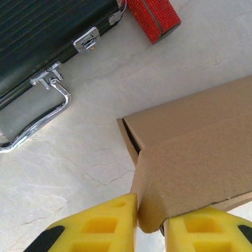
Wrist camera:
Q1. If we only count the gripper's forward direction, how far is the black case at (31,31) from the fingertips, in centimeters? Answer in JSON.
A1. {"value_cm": 11}

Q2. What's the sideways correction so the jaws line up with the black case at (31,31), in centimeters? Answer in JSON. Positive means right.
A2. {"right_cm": -9}

